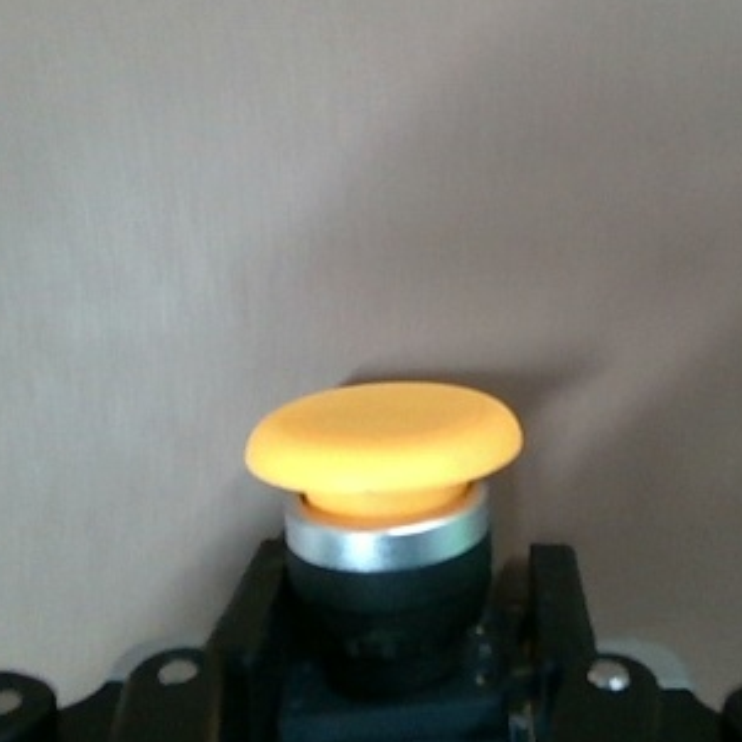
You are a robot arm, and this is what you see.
the yellow-orange cap depth (from camera) = 121 mm
the yellow-orange cap major axis length = 36 mm
